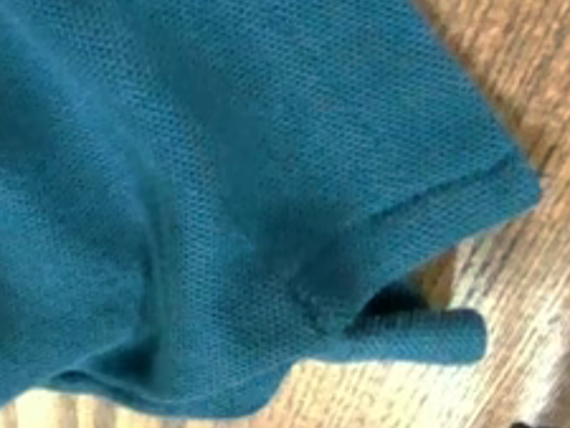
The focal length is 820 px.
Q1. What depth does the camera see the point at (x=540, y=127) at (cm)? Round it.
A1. 13 cm

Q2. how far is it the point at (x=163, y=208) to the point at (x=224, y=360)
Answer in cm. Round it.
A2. 3 cm

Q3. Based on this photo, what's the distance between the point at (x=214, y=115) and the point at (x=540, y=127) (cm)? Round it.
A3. 5 cm

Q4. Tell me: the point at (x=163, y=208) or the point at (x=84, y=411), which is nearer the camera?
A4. the point at (x=163, y=208)

